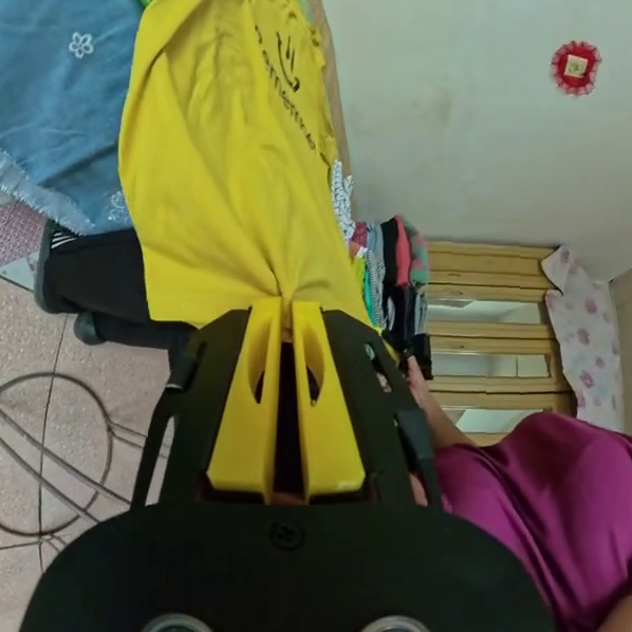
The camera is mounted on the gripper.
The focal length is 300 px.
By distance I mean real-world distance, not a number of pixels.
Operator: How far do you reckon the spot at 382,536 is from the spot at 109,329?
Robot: Approximately 39 inches
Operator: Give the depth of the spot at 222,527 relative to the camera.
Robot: Approximately 2 inches
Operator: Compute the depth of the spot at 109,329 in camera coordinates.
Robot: Approximately 31 inches
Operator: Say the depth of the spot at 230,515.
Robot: Approximately 2 inches
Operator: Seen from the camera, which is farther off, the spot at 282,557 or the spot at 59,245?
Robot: The spot at 59,245
